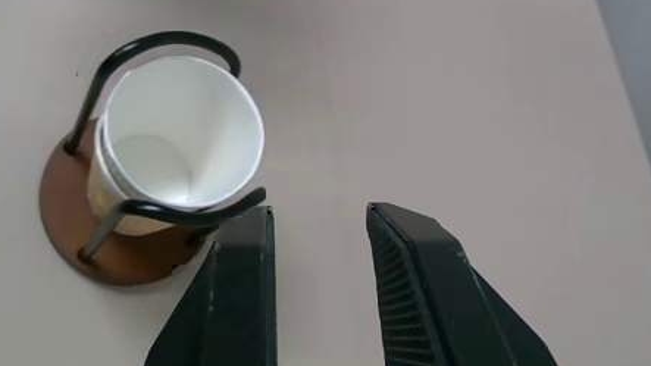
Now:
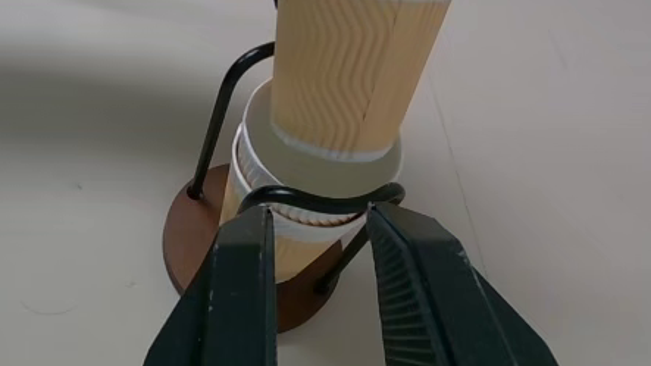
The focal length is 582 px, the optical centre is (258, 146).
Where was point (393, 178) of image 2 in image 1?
[255, 183]
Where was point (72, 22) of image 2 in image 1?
out of view
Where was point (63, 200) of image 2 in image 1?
out of view
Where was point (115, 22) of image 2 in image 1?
out of view
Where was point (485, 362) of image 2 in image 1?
on the gripper
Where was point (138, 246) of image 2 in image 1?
[17, 210]
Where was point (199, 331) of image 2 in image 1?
on the gripper
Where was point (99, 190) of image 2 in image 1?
out of view
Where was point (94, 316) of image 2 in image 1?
out of view
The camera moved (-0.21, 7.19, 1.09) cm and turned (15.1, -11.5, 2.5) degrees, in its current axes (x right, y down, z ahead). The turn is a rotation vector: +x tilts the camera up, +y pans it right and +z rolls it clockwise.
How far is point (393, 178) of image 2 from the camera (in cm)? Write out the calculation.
Match in image 1: (255, 183)
Lens distortion: small
Without the rotation = (255, 183) rotated by (-15.1, 11.5, -2.5) degrees = (382, 344)
Shift in y = 344 − 178 = 166 px
Pixels from centre = 344 − 146 = 198 px
Depth = (focal length × move down − pixels from centre × move ahead) / shift = (582 × 7.19 − 198 × 1.09) / 166 = (4184.58 − 215.82) / 166 = 3968.76 / 166 = 23.9 cm
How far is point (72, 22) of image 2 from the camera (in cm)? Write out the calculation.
Match in image 1: out of view, so can't triangulate
Estimated depth ≈ 38.4 cm
